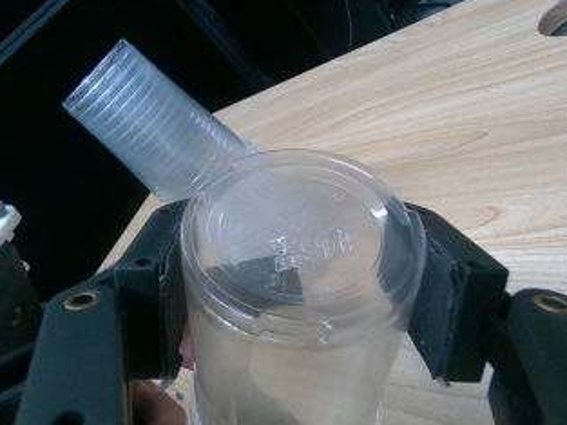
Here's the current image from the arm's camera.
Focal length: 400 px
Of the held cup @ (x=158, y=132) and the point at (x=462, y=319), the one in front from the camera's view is the point at (x=462, y=319).
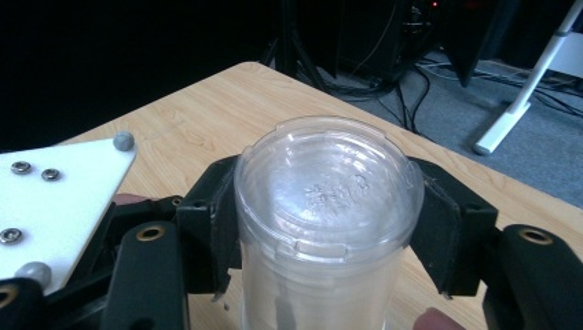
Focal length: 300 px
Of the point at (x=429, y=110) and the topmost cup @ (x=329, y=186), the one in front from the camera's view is the topmost cup @ (x=329, y=186).
